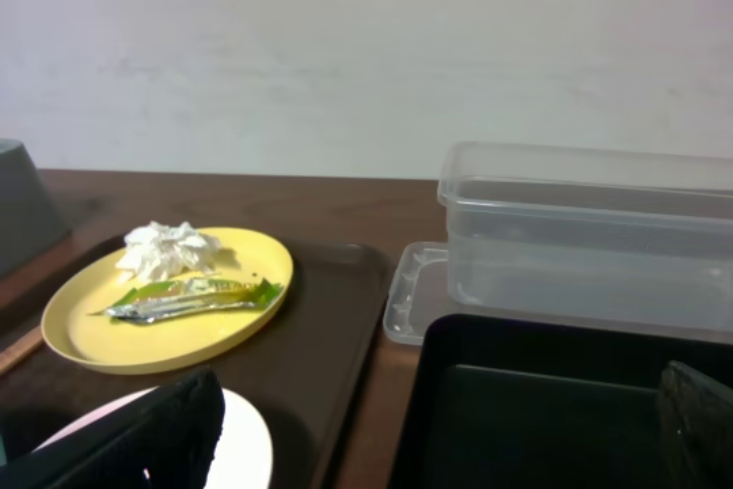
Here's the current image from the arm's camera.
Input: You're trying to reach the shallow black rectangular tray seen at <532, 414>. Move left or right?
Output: right
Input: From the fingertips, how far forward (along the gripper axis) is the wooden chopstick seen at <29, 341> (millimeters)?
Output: 190mm
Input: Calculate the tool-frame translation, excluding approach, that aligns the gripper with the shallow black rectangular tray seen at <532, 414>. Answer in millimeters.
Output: right: 65mm, down: 149mm
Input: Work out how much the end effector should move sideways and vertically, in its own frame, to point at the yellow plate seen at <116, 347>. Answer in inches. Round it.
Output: left: 9in, down: 5in
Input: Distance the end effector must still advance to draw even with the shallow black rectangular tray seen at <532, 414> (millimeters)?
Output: 141mm
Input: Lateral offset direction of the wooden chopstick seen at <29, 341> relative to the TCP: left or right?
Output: left
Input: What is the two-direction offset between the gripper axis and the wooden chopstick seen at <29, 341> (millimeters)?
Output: left: 299mm, down: 130mm
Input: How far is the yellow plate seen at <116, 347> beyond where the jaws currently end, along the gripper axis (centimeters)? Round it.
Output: 19cm
